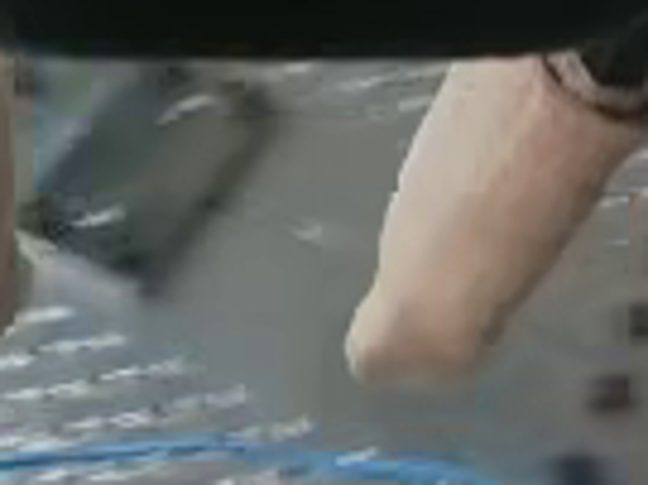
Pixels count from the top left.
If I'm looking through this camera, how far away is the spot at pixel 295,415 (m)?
0.406 meters
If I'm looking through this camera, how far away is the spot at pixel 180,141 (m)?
0.468 meters
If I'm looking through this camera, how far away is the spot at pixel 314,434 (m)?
0.402 meters
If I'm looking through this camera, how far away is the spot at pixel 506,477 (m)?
0.397 meters
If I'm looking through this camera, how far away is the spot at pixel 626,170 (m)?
0.479 meters
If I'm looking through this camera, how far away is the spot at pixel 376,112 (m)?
0.489 meters
